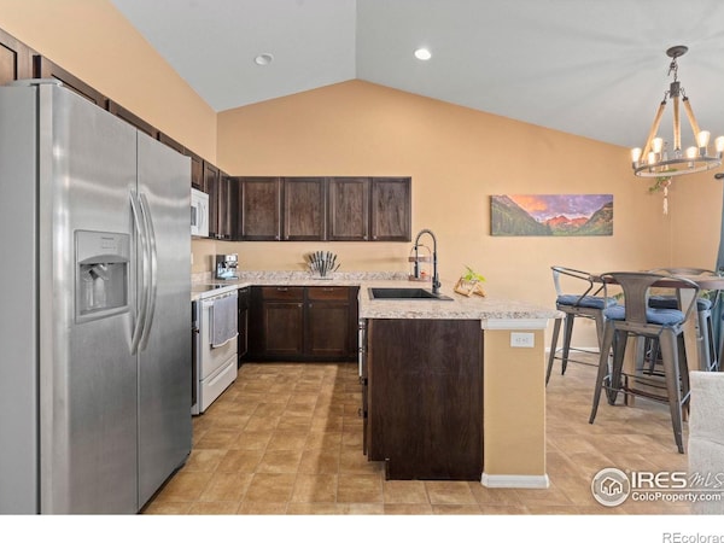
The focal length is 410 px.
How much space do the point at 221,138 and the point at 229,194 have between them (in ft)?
2.80

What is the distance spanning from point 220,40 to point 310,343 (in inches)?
125

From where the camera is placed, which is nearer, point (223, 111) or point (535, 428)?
point (535, 428)

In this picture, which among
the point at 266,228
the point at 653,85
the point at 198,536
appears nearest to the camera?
the point at 198,536

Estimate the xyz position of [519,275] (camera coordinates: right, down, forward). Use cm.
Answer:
(203, 5, 536)

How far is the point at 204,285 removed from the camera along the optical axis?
4.20 meters

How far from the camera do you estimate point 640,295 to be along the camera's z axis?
2.82 m

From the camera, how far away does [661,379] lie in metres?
3.81

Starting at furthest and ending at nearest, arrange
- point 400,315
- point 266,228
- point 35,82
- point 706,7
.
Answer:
1. point 266,228
2. point 706,7
3. point 400,315
4. point 35,82

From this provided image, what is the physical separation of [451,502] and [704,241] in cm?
484

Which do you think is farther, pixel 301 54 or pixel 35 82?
pixel 301 54

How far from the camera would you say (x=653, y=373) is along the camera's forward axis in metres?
3.54

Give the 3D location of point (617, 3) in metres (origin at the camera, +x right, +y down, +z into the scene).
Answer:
(1.85, -1.95, 3.04)

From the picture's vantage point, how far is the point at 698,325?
2985 mm

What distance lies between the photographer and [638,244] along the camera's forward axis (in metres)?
5.35

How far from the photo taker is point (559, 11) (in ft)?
10.7

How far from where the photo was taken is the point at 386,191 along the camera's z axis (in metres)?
5.11

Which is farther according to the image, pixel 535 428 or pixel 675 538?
pixel 535 428

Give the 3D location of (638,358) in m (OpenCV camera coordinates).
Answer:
(2.62, 0.83, 3.96)

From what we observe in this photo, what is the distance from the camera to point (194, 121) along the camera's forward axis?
455 centimetres

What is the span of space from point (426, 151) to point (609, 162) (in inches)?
91.4

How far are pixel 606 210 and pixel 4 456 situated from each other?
19.7 ft

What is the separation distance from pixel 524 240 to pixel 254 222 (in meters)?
3.44
